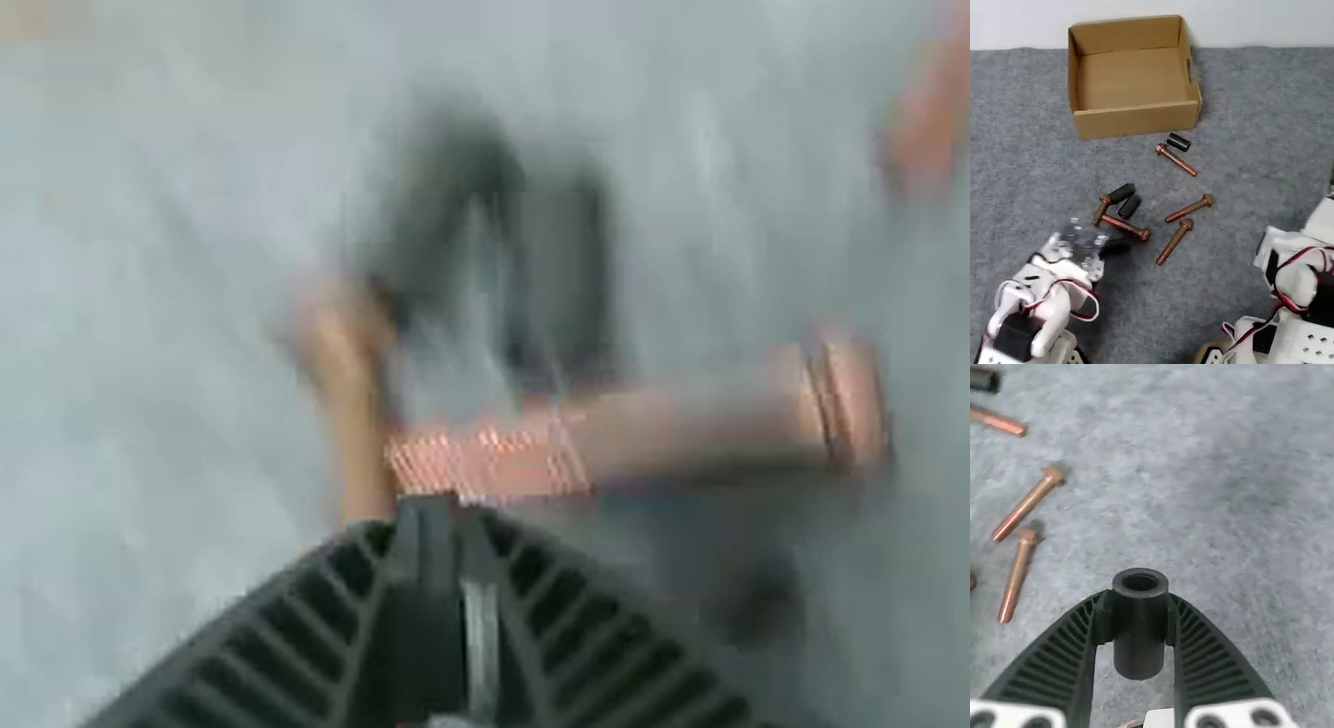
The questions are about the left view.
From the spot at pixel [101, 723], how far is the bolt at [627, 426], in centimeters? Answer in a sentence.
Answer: Taking depth into account, the spot at pixel [101, 723] and the bolt at [627, 426] are 12.3 centimeters apart.
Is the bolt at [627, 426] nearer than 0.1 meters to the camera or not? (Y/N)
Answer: N
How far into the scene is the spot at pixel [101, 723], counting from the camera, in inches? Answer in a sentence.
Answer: The distance between the lens and the spot at pixel [101, 723] is 4.0 inches.
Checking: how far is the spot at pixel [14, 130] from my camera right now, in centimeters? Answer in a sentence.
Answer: The depth of the spot at pixel [14, 130] is 28.0 centimeters.
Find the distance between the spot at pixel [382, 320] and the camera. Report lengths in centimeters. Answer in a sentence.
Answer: The range from the camera to the spot at pixel [382, 320] is 22.5 centimeters.
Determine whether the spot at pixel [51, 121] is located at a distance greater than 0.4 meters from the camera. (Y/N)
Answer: N
